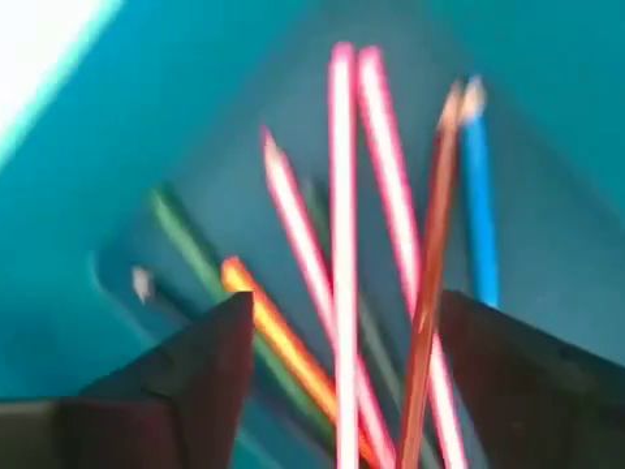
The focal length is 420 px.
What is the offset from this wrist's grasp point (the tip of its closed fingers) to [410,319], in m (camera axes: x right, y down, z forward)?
(0.027, 0.012, 0.048)

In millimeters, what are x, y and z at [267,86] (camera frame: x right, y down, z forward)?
(-16, -53, 151)

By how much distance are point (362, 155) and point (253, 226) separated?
49 millimetres

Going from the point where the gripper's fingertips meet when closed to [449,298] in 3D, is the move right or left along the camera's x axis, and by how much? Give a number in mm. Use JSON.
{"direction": "right", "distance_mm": 23}

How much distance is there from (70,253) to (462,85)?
0.510 ft

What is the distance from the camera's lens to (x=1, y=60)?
16.5 centimetres

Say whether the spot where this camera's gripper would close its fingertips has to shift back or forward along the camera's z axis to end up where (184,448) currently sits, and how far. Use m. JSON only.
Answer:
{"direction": "back", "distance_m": 0.049}

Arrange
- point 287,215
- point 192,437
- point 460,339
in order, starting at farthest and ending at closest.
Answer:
point 287,215 → point 460,339 → point 192,437

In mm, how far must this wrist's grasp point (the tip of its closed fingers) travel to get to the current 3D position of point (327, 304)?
49

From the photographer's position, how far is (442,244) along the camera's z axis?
0.147 metres

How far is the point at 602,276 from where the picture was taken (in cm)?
14.6

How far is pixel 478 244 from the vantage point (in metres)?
0.147

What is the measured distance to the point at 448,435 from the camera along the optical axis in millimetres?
158

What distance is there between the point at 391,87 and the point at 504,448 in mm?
113

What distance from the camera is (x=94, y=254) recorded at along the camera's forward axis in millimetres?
170

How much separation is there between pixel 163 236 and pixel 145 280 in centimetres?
2.1

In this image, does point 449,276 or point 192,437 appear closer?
point 192,437

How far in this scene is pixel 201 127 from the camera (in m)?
0.155

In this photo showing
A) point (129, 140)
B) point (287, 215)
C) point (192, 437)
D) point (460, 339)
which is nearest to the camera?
point (192, 437)

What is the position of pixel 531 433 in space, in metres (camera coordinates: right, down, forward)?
(0.037, 0.033, 0.070)

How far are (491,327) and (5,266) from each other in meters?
0.148

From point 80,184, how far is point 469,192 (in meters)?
0.129

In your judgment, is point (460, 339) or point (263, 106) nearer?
point (460, 339)

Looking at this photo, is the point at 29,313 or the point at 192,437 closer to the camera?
the point at 192,437

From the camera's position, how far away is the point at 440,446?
163 mm

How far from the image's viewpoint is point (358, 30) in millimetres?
143

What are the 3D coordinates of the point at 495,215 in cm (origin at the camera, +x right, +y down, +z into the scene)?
(6.4, -0.7, 14.7)
